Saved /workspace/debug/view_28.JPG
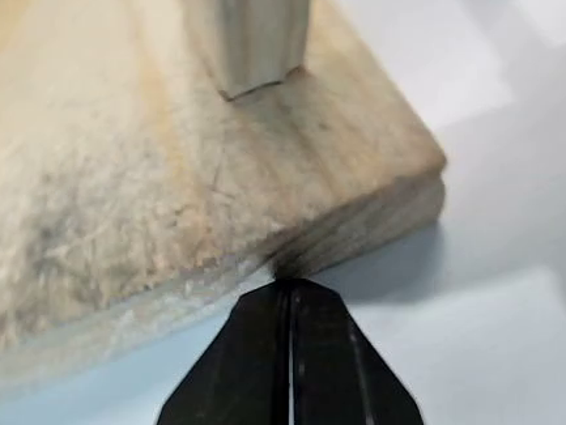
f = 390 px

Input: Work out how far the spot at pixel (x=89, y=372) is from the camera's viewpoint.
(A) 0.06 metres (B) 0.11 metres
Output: (B)
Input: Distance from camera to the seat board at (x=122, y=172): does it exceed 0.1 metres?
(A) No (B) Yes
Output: (A)
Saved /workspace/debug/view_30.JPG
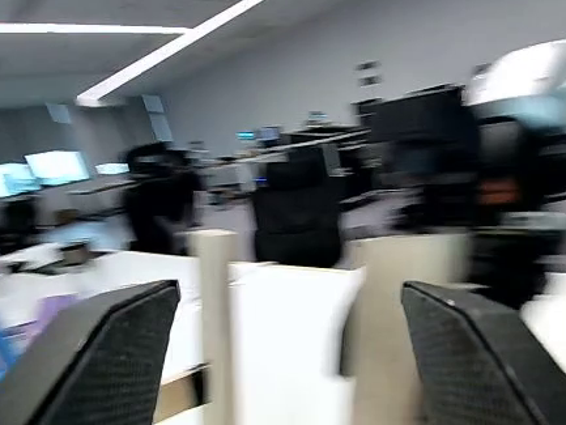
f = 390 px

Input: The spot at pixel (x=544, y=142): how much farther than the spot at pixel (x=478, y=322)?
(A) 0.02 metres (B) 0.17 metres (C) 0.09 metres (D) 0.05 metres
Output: (B)
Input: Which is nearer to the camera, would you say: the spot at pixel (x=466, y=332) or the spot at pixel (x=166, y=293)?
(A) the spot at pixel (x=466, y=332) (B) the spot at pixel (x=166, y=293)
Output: (A)
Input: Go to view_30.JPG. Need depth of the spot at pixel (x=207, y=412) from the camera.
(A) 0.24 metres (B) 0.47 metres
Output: (A)
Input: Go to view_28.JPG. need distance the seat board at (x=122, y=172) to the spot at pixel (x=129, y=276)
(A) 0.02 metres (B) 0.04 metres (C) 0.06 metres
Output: (A)
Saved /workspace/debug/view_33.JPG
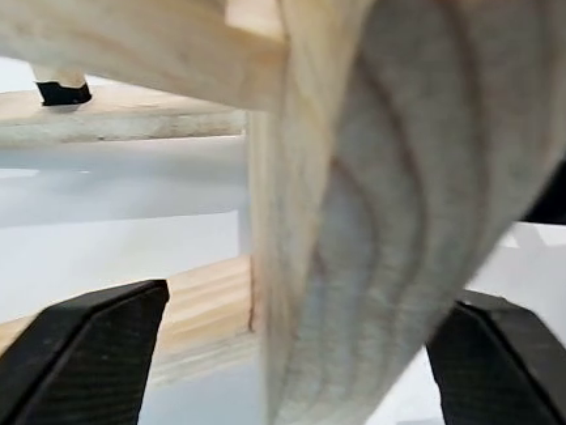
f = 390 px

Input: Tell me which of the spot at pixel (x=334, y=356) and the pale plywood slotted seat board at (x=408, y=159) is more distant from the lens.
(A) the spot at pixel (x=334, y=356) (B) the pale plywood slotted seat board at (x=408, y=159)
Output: (A)
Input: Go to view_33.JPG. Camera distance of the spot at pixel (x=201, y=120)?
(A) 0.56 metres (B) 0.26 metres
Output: (B)
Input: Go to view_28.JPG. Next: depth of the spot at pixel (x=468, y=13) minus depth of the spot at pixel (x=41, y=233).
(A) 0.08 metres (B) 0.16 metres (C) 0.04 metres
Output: (C)
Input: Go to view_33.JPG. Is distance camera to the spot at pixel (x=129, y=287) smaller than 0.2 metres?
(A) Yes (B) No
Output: (A)
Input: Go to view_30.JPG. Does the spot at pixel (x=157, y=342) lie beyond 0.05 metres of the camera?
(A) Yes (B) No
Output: (A)
